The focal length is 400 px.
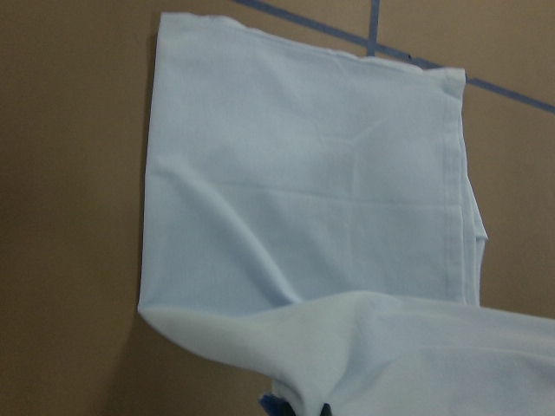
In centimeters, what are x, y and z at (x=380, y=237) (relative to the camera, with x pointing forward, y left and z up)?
(40.5, -10.3, -2.8)

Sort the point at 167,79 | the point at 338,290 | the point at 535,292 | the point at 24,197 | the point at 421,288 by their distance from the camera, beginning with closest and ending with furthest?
the point at 24,197 → the point at 167,79 → the point at 338,290 → the point at 421,288 → the point at 535,292

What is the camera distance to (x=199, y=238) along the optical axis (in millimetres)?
343

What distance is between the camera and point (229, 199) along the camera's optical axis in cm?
35.4

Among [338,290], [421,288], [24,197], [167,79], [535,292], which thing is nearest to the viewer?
[24,197]

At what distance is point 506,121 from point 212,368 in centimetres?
43.0

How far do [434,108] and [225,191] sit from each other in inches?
10.19

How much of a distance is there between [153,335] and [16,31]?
0.275 m

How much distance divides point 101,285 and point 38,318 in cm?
5.0

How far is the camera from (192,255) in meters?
0.341

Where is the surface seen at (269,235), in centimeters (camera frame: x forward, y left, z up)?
(36.4, 0.8, -2.3)

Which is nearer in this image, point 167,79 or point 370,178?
point 167,79

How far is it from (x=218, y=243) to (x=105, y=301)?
0.334 feet

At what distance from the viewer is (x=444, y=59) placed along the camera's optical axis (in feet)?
1.525

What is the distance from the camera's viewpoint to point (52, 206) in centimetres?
32.2

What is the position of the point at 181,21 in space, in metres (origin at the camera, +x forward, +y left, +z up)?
(0.360, 0.086, 0.169)

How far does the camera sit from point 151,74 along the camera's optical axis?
13.82 inches

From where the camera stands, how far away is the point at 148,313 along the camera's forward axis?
32.1 cm

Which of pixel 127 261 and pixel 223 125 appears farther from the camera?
pixel 223 125

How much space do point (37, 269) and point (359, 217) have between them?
28.5cm

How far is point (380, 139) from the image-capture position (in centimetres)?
42.3

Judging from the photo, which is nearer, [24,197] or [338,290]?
[24,197]

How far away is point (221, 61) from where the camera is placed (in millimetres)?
369
